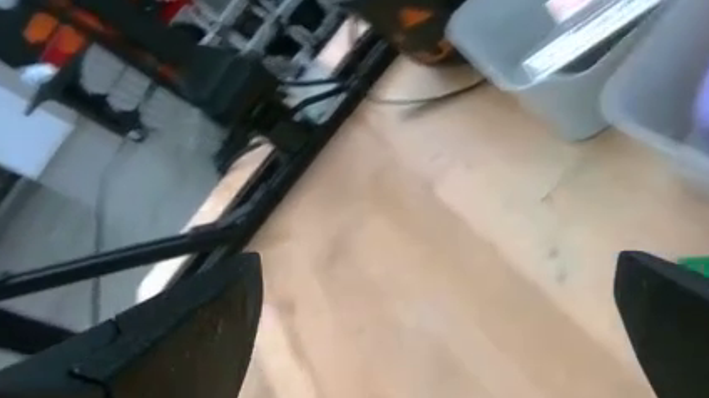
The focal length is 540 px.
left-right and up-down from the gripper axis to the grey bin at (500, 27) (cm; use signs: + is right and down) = (+8, -2)
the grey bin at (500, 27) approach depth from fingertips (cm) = 36
